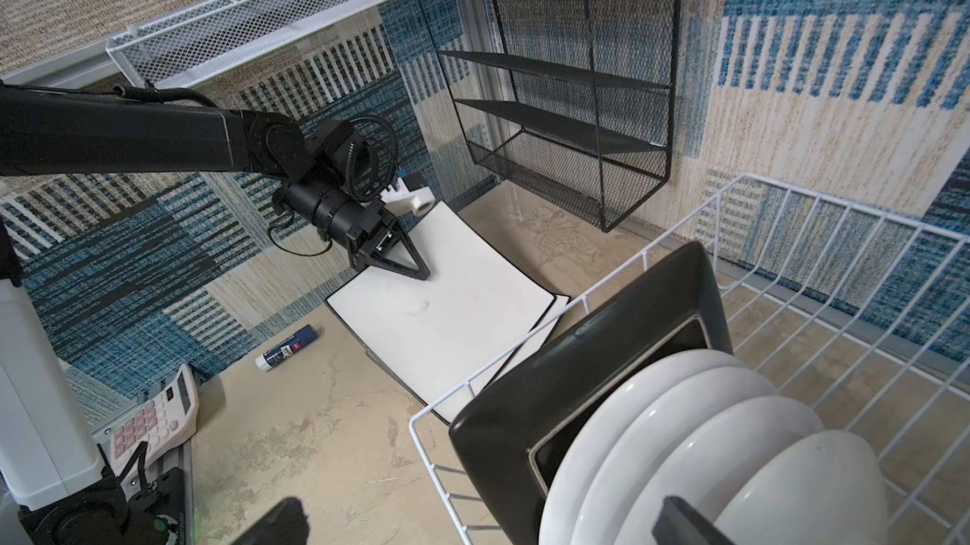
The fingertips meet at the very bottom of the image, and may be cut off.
Along the tool axis, the black plate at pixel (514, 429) sits beyond the tool tip by 0.092 metres.
Relative to the jaws, the side-to-side position of the black plate is 0.020 metres right.
